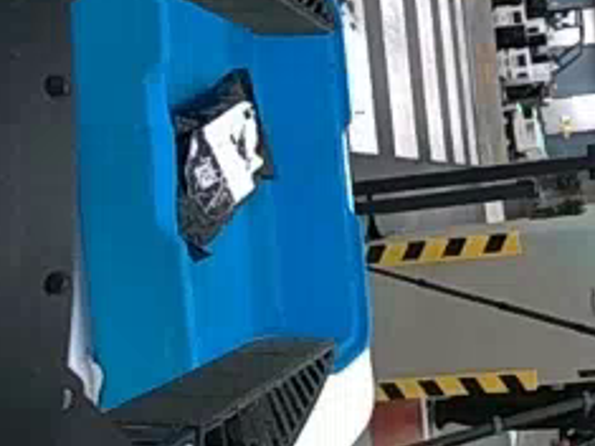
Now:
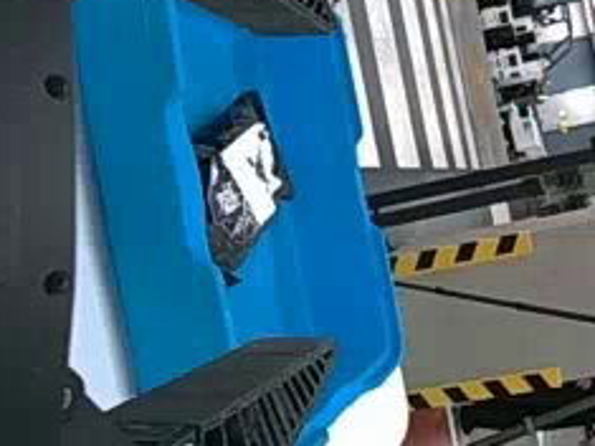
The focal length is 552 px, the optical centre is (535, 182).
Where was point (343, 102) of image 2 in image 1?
[334, 89]
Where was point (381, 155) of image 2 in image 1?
[379, 142]
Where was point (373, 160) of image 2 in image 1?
[371, 146]
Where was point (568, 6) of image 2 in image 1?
[582, 12]
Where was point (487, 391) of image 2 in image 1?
[462, 387]
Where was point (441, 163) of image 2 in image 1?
[440, 156]
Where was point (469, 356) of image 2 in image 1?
[448, 351]
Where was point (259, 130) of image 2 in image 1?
[245, 108]
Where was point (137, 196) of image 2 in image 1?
[110, 164]
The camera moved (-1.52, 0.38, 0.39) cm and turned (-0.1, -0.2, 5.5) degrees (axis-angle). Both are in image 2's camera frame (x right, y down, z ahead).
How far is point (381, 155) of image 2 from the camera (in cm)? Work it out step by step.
Match in image 1: (379, 142)
Lens distortion: small
With the camera's turn undone = (379, 142) rotated by (0.1, 0.2, -5.5) degrees = (378, 156)
Disparity in x = 378 − 381 = -3 px, too small to triangulate
Estimated depth ≈ 318.6 cm
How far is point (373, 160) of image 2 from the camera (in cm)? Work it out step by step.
Match in image 1: (371, 146)
Lens distortion: small
With the camera's turn undone = (371, 146) rotated by (0.1, 0.2, -5.5) degrees = (370, 161)
Disparity in x = 370 − 373 = -3 px, too small to triangulate
Estimated depth ≈ 303.7 cm
